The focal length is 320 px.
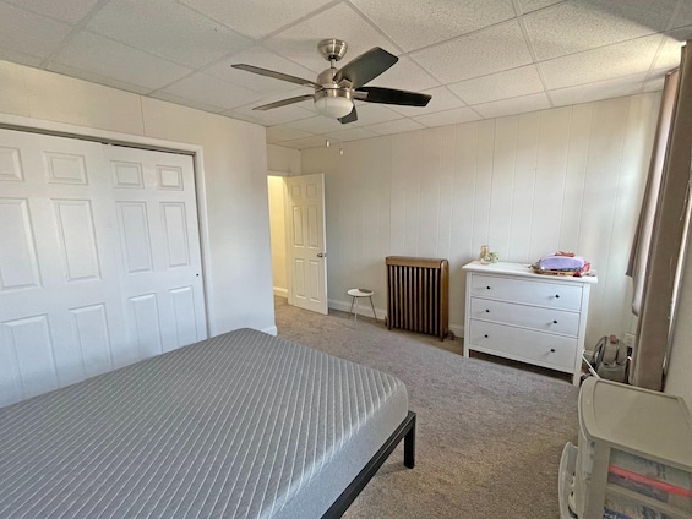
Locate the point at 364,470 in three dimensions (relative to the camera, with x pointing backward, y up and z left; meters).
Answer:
(-1.38, -0.92, -0.09)

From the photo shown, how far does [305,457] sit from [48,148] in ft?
8.68

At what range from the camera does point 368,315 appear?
14.6 feet

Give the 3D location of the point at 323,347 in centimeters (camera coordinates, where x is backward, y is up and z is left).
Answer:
(-347, -96, 23)

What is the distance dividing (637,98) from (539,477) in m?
2.93

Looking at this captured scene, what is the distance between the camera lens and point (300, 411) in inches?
55.8

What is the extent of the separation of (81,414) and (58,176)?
1.77 meters

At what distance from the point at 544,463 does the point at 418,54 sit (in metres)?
2.50

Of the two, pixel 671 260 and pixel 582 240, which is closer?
pixel 671 260

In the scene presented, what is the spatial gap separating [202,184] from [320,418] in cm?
253

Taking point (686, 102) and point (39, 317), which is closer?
point (686, 102)

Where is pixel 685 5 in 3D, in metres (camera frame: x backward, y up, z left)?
(-1.39, 1.14, -1.52)

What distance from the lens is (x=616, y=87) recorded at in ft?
7.75

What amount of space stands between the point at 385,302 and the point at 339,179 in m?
1.80

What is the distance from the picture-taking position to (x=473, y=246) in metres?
3.47

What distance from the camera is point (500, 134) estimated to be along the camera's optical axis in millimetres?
3174

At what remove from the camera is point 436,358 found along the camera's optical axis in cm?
313

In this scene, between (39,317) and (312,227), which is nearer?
(39,317)

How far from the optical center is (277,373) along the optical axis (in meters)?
1.77

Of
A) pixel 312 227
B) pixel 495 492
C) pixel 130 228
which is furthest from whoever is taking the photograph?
pixel 312 227

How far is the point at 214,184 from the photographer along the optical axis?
10.5 ft

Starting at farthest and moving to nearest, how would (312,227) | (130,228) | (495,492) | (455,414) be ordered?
(312,227) → (130,228) → (455,414) → (495,492)

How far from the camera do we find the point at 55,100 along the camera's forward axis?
231cm
